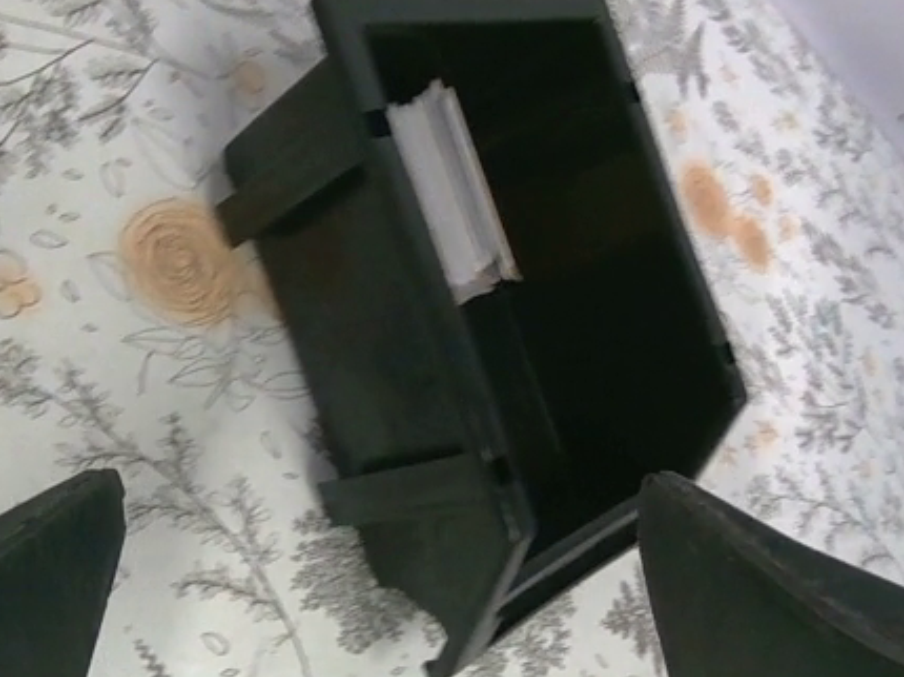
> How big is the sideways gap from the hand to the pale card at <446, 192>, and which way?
right by 16 mm
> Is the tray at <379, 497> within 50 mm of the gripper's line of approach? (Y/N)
N
